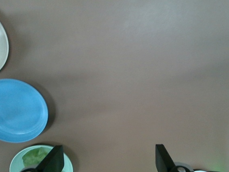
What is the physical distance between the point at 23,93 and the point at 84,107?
179 mm

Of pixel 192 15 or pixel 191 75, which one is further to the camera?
pixel 191 75

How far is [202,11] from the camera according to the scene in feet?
1.474

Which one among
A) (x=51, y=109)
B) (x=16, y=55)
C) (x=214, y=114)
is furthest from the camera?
(x=214, y=114)

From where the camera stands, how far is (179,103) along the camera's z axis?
51.6 centimetres

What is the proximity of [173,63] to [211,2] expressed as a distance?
0.201 meters

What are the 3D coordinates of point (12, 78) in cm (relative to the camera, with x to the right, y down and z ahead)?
(-29.7, -2.2, 46.2)

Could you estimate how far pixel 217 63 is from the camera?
0.491 meters

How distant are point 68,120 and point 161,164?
429mm

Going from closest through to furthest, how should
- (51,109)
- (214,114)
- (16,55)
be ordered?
(16,55) < (51,109) < (214,114)

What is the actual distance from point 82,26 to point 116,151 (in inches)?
16.67

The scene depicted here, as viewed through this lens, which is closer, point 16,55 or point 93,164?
point 16,55

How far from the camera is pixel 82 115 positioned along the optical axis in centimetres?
50.4

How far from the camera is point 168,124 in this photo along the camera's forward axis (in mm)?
533

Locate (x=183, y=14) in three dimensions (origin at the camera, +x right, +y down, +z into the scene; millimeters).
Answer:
(199, -209, 448)

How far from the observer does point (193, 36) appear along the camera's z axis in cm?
46.5

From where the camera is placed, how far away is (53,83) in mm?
473

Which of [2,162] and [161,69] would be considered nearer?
[161,69]

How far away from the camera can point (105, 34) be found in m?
0.449

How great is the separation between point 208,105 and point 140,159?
30.6 centimetres

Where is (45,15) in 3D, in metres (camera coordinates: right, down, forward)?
(-0.186, -0.188, 0.428)

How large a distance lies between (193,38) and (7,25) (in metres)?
0.526

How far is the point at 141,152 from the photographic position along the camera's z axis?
0.553m
